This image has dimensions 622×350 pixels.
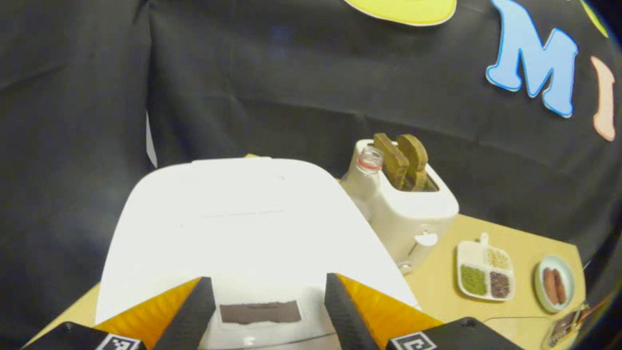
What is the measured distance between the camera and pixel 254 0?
0.494 metres

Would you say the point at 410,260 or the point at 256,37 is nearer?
the point at 410,260

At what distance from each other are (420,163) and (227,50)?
557 millimetres

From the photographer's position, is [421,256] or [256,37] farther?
[256,37]

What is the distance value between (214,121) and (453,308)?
2.651 feet

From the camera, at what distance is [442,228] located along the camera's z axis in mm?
369

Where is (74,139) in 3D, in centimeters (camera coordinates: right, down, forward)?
(-59.4, -10.4, 43.4)

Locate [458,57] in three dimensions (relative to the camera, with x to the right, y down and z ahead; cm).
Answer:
(38.4, -32.2, 49.1)

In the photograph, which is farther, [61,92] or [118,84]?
[118,84]

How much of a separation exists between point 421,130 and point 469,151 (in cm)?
16.5

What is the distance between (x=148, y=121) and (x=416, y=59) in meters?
0.849

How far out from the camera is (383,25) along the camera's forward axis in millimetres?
496

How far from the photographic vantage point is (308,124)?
2.170 feet

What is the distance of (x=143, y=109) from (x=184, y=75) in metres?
0.187

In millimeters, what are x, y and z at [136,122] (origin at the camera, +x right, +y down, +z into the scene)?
(-530, -186, 636)

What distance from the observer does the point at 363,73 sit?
0.570 m

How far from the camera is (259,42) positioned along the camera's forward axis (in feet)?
1.828

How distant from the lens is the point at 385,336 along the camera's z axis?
0.088 meters

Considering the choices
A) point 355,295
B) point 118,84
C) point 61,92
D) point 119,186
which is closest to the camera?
point 355,295

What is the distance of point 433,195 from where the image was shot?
38.3 centimetres

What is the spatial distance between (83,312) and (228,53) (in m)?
0.749

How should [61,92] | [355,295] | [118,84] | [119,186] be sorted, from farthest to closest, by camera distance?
[119,186]
[118,84]
[61,92]
[355,295]

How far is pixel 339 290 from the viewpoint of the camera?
0.465 ft
